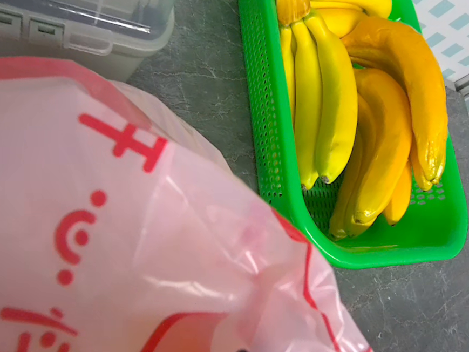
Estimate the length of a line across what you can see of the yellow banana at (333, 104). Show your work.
Physical size ≈ 14.5 cm
Opposite edges: (327, 28), (339, 174)
Size in the image = sqrt((339 - 327)^2 + (174 - 28)^2) = 146 px
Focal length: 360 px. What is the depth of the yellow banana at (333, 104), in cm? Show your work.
Distance from the camera = focal length * physical size / size in the image = 360 * 14.5 / 146 = 35.8 cm
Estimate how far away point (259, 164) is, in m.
0.369
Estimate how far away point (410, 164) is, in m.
0.435
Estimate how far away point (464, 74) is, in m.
0.778
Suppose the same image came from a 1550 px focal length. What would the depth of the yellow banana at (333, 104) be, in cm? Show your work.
Distance from the camera = focal length * physical size / size in the image = 1550 * 14.5 / 146 = 153.9 cm
